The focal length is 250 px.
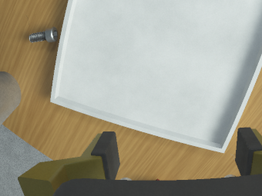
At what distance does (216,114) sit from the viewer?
25.3cm

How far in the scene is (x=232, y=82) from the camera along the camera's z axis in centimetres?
23.7

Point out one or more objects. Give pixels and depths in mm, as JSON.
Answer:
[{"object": "tray", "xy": [164, 37], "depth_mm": 233}, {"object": "bolt", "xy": [43, 35], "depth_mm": 244}]

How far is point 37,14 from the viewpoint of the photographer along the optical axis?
249 mm

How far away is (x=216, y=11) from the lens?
215 mm

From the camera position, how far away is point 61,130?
11.66 inches

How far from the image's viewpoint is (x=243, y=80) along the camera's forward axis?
234 millimetres

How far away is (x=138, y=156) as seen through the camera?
11.45 inches
